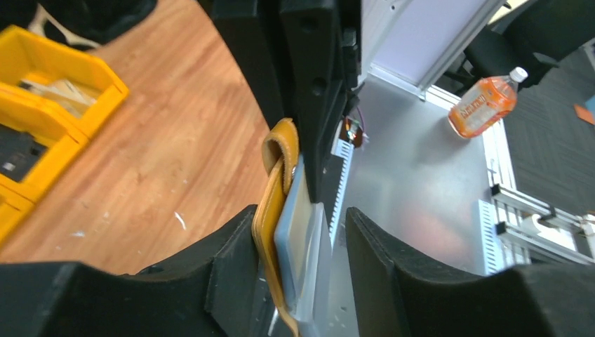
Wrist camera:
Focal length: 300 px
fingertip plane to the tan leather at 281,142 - 2.1 cm
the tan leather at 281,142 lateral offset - Left 1.0 cm
